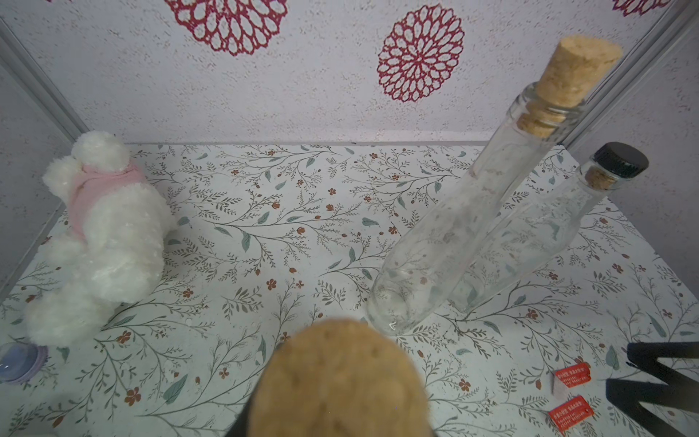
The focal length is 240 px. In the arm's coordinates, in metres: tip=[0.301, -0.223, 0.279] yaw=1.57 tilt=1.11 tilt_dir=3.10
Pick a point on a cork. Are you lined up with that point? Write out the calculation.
Cork: at (583, 59)
Going straight down, the gripper lands at: (332, 353)
Offset right in the picture ≈ 0.101 m
Offset up in the picture ≈ 0.092 m
Picture right, in the arm's axes = (cos(yaw), sin(yaw)) = (cos(1.57), sin(1.57)) = (0.001, 1.000)
Picture up, in the arm's axes = (-sin(yaw), cos(yaw)) = (-1.000, 0.001)
Move = offset right · picture right + offset up · picture up = 0.101 · (0.001, 1.000) + 0.092 · (-1.000, 0.001) = (-0.092, 0.101) m
Target = tip + move = (0.301, -0.223) + (-0.092, 0.101) = (0.209, -0.122) m
Length of the move = √((-0.092)² + 0.101²) = 0.137 m
Lined up (within 0.02 m)? 0.137 ≥ 0.02, so no
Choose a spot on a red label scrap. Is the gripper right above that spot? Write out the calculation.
Red label scrap: at (573, 412)
Going straight down, the gripper lands at: (332, 353)
Offset right in the picture ≈ 0.336 m
Offset up in the picture ≈ -0.020 m
Picture right, in the arm's axes = (cos(yaw), sin(yaw)) = (cos(1.57), sin(1.57)) = (0.001, 1.000)
Picture up, in the arm's axes = (-sin(yaw), cos(yaw)) = (-1.000, 0.001)
Move = offset right · picture right + offset up · picture up = 0.336 · (0.001, 1.000) + (-0.020) · (-1.000, 0.001) = (0.020, 0.336) m
Target = tip + move = (0.301, -0.223) + (0.020, 0.336) = (0.321, 0.113) m
Length of the move = √(0.020² + 0.336²) = 0.337 m
Lined up (within 0.02 m)? 0.337 ≥ 0.02, so no
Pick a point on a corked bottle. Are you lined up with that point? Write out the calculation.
Corked bottle: at (428, 260)
Going straight down, the gripper lands at: (332, 353)
Offset right in the picture ≈ 0.095 m
Offset up in the picture ≈ 0.087 m
Picture right, in the arm's axes = (cos(yaw), sin(yaw)) = (cos(1.57), sin(1.57)) = (0.001, 1.000)
Picture up, in the arm's axes = (-sin(yaw), cos(yaw)) = (-1.000, 0.001)
Move = offset right · picture right + offset up · picture up = 0.095 · (0.001, 1.000) + 0.087 · (-1.000, 0.001) = (-0.087, 0.095) m
Target = tip + move = (0.301, -0.223) + (-0.087, 0.095) = (0.214, -0.128) m
Length of the move = √((-0.087)² + 0.095²) = 0.129 m
Lined up (within 0.02 m)? 0.129 ≥ 0.02, so no
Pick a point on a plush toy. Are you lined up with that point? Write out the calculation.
Plush toy: at (120, 217)
Going straight down, the gripper lands at: (332, 353)
Offset right in the picture ≈ -0.268 m
Offset up in the picture ≈ 0.178 m
Picture right, in the arm's axes = (cos(yaw), sin(yaw)) = (cos(1.57), sin(1.57)) = (0.001, 1.000)
Picture up, in the arm's axes = (-sin(yaw), cos(yaw)) = (-1.000, 0.001)
Move = offset right · picture right + offset up · picture up = -0.268 · (0.001, 1.000) + 0.178 · (-1.000, 0.001) = (-0.178, -0.268) m
Target = tip + move = (0.301, -0.223) + (-0.178, -0.268) = (0.123, -0.491) m
Length of the move = √((-0.178)² + (-0.268)²) = 0.322 m
Lined up (within 0.02 m)? 0.322 ≥ 0.02, so no
